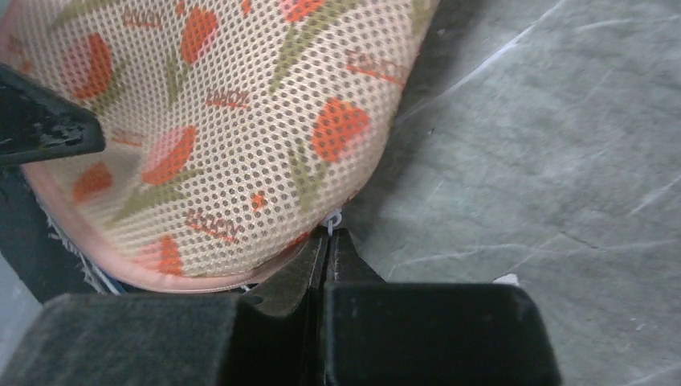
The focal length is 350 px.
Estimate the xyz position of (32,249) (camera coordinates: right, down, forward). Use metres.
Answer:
(-0.220, 0.041, 0.241)

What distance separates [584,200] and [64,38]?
0.228 meters

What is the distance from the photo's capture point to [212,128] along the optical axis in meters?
0.129

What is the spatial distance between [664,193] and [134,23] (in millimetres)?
218

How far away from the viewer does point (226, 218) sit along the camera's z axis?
0.123 meters

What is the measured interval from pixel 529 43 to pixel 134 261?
0.181 meters

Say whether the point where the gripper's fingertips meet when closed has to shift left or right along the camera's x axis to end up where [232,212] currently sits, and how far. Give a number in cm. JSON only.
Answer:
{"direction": "left", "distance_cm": 3.5}

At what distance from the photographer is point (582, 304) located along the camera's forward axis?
0.127m

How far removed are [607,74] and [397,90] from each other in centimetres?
7.8

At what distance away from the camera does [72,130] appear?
12.3 cm

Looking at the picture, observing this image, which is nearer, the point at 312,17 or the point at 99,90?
the point at 312,17

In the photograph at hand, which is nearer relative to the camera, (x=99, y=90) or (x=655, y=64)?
(x=655, y=64)

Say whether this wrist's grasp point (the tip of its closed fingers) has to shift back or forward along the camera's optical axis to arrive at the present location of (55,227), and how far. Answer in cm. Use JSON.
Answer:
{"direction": "forward", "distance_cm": 8.1}

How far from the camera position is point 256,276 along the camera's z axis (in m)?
0.130

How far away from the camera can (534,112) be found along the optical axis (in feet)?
0.444

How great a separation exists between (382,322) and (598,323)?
13.3 centimetres

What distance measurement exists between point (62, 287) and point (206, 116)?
0.189 m

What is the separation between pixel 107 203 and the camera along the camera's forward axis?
146mm

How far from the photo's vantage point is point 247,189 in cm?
12.2

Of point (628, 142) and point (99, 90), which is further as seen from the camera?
point (99, 90)

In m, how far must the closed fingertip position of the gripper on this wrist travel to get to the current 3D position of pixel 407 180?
0.040

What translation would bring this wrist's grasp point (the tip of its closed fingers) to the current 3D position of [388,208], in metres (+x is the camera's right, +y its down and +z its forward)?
(0.024, -0.011, 0.006)

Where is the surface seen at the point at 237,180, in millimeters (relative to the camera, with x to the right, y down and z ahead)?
(-39, -4, 124)

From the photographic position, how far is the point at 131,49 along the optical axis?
15.1 centimetres

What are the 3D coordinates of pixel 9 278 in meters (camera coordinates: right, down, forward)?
(-0.245, 0.063, 0.250)
